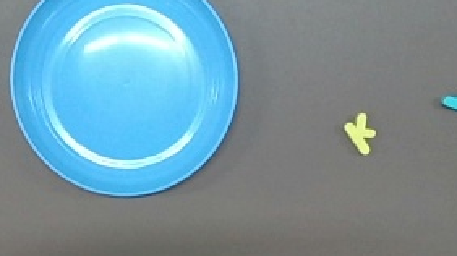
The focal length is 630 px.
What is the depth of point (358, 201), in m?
0.574
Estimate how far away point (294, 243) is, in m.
0.584
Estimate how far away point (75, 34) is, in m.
0.554
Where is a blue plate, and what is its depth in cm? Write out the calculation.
Position in the image: (122, 78)
Edges: (12, 80), (237, 80)
Apparent size = 237 - 12 = 225 px
True size ~ 19.7 cm
Depth = focal length * true size / apparent size = 630 * 19.7 / 225 = 55.2 cm
